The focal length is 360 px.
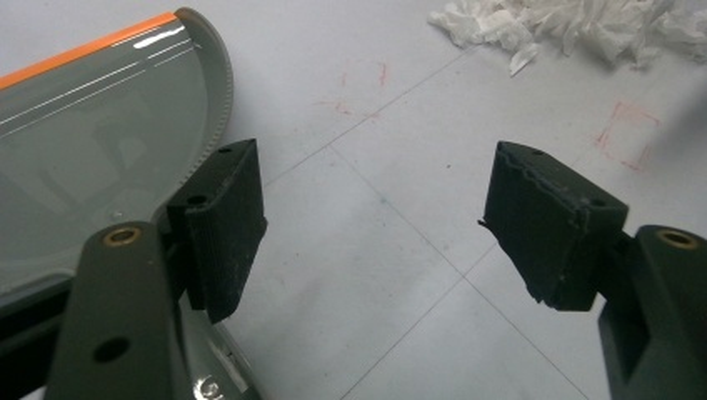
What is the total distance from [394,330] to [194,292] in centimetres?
9.2

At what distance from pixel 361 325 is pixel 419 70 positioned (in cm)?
15.2

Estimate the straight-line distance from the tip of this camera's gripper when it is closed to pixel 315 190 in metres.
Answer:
0.073

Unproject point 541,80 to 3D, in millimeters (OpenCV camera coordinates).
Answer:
(114, -73, 219)

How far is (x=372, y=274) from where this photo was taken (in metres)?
0.159

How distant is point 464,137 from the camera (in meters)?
0.197

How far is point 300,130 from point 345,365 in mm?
117

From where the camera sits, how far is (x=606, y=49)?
0.235 metres

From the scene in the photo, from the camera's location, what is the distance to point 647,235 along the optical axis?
7.0cm

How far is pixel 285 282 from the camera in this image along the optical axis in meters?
0.155

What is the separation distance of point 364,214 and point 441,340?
64 mm

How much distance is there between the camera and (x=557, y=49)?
234 mm

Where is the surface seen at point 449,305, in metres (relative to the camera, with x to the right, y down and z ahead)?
(0.041, 0.045, 0.154)

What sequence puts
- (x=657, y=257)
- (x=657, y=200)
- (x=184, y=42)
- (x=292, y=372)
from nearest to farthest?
(x=657, y=257), (x=292, y=372), (x=657, y=200), (x=184, y=42)

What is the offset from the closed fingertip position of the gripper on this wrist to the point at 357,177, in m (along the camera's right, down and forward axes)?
(-0.003, -0.007, 0.074)

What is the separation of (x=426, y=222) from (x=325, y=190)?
0.050 metres

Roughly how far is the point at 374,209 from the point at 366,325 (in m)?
0.054

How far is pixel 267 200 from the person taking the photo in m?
0.173

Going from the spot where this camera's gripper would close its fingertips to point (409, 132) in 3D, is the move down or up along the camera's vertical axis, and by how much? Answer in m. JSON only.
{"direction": "up", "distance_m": 0.032}

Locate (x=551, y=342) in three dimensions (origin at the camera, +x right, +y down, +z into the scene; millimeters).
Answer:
(82, 59, 149)

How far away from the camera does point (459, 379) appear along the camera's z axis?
141 millimetres

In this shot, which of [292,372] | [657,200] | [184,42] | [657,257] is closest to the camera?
[657,257]

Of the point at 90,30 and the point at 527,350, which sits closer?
the point at 527,350

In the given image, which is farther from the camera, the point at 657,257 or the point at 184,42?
the point at 184,42

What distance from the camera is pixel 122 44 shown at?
209 mm

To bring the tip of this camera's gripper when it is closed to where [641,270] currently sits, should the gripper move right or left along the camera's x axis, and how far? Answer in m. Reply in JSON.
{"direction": "right", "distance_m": 0.048}

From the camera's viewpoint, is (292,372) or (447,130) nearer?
(292,372)
